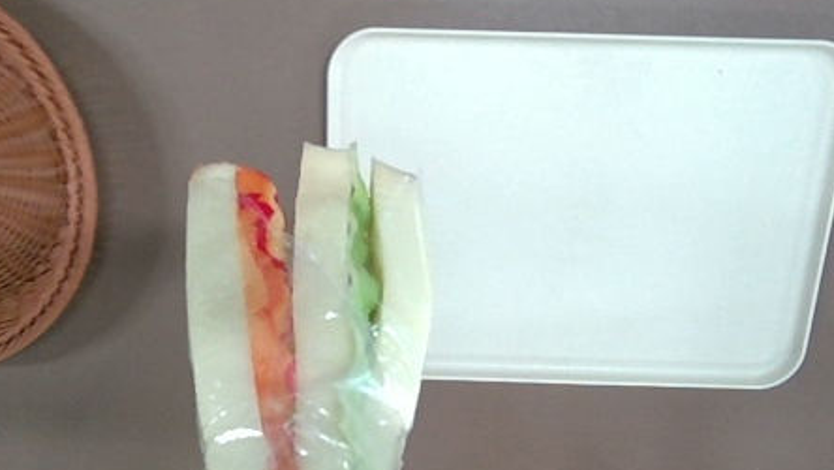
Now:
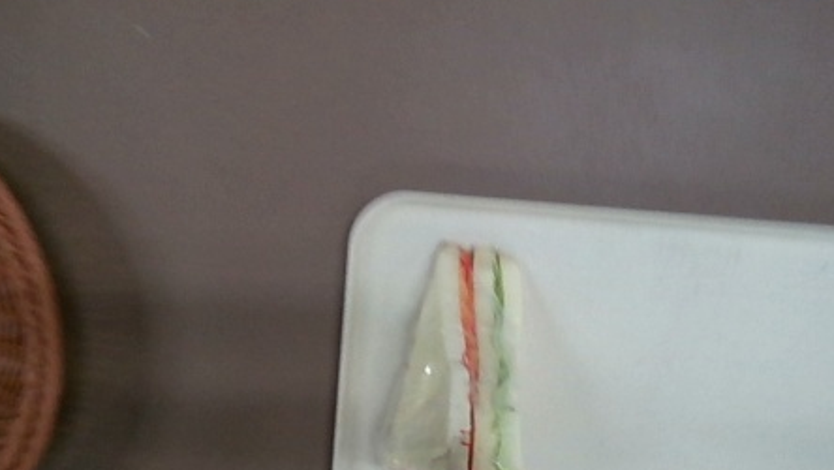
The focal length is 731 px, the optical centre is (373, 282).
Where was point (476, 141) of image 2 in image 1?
out of view
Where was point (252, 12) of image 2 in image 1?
out of view
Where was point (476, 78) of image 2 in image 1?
out of view
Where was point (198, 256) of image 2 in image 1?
[200, 96]
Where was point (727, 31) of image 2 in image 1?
out of view
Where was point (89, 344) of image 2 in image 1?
[113, 179]
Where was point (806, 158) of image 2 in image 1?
out of view
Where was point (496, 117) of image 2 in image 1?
out of view
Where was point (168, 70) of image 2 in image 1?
out of view
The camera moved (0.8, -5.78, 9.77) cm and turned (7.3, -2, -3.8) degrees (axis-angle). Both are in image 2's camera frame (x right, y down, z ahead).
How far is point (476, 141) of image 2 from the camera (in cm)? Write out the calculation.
In image 1: out of view, so can't triangulate
Estimated depth ≈ 42.7 cm
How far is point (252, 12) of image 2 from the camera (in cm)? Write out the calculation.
In image 1: out of view, so can't triangulate
Estimated depth ≈ 42.6 cm
